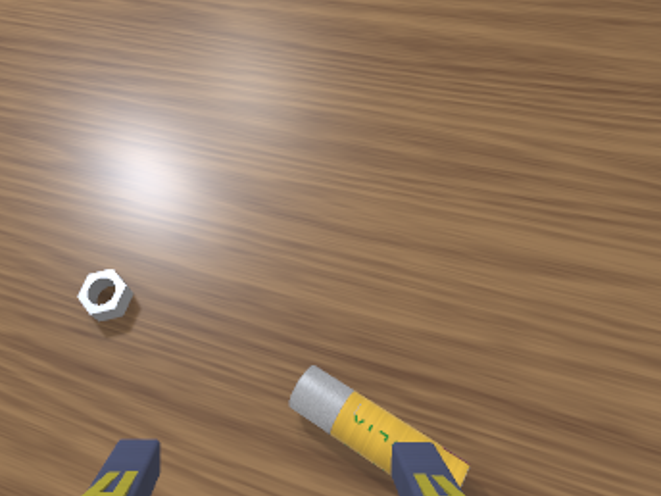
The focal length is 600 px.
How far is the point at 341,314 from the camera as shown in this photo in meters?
0.258

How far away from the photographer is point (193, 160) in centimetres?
29.7

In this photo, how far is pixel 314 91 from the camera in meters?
0.310

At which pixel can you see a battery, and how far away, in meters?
[360,421], 0.221 meters

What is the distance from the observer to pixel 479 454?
0.232m

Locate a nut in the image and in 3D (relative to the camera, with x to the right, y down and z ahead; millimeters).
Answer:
[97, 287], at (-107, 18, 265)

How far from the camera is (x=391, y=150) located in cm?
29.1

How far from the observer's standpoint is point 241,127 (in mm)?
303

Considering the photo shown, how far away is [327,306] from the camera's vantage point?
0.851 ft

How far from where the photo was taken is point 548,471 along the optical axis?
22.8cm
